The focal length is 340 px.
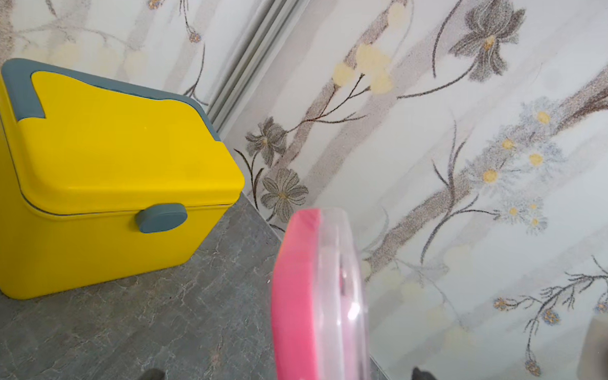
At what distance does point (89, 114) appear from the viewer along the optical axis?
11.43 inches

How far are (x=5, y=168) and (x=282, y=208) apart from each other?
469 millimetres

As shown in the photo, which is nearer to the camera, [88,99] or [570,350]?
[88,99]

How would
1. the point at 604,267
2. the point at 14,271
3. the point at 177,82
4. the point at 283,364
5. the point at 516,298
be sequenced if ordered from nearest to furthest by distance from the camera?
1. the point at 283,364
2. the point at 14,271
3. the point at 604,267
4. the point at 516,298
5. the point at 177,82

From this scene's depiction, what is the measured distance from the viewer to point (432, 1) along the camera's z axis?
0.528 metres

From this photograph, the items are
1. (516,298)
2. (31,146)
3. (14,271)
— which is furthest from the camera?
(516,298)

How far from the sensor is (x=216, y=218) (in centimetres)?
39.3

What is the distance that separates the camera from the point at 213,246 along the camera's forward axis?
502 mm

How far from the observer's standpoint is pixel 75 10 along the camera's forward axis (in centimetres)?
39.0

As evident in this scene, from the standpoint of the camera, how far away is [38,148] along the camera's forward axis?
239 millimetres

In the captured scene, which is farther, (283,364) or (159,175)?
(159,175)

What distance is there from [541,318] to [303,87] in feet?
1.670

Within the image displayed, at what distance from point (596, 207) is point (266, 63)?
55.4 centimetres

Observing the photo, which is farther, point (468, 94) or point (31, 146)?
point (468, 94)

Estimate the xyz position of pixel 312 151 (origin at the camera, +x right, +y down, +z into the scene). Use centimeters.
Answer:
(1.5, -6.8, 64.2)

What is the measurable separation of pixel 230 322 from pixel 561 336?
1.552 ft

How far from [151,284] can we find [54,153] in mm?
200

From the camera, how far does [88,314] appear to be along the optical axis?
12.99 inches

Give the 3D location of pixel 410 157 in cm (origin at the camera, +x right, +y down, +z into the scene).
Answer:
(17.3, -4.9, 56.9)

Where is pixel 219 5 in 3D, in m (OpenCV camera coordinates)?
(-0.136, -0.275, 0.539)

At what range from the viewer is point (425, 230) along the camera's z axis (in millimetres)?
574

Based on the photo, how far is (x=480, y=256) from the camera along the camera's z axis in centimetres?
54.6

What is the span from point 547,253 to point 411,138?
0.803ft
